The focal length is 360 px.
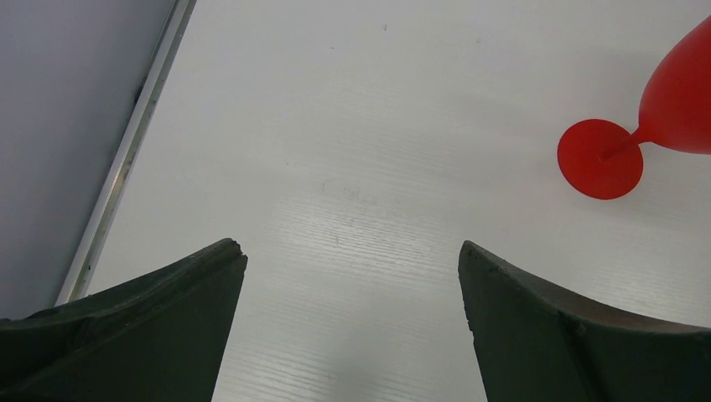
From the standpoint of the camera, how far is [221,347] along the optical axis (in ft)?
0.418

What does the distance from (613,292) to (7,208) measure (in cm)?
48.9

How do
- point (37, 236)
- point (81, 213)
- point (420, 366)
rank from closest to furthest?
point (420, 366) < point (37, 236) < point (81, 213)

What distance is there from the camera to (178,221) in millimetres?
318

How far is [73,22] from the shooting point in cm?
30.4

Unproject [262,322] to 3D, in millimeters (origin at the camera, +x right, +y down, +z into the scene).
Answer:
(-80, 97, 297)

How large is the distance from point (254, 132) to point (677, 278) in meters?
0.383

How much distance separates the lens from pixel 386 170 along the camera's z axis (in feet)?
1.059

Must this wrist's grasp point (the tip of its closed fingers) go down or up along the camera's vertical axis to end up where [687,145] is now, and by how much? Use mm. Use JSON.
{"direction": "up", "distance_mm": 52}

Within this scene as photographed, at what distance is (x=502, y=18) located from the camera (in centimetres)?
35.4

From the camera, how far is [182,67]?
0.352m

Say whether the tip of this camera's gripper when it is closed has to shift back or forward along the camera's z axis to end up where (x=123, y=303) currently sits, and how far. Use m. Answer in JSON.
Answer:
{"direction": "back", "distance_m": 0.068}

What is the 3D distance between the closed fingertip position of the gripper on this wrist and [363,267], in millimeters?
160

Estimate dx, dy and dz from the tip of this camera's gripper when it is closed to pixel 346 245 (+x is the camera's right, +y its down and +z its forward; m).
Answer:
(-0.007, 0.018, 0.160)

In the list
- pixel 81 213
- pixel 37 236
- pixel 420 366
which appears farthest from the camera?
pixel 81 213

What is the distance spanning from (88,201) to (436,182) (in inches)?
13.17

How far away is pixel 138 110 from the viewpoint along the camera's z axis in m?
0.365

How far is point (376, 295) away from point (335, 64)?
21.7cm

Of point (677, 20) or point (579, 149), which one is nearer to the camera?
point (579, 149)

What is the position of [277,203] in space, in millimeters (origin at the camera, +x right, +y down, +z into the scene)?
(-73, -1, 319)

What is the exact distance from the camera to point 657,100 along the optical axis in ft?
0.696

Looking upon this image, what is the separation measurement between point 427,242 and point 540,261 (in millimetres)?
95

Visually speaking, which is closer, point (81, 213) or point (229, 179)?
point (229, 179)

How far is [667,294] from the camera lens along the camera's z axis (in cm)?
29.4

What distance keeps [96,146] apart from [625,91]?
50.8 cm

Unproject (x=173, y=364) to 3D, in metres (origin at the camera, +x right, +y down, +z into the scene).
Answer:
(-0.050, 0.042, 0.095)

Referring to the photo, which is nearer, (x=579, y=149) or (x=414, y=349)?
(x=414, y=349)
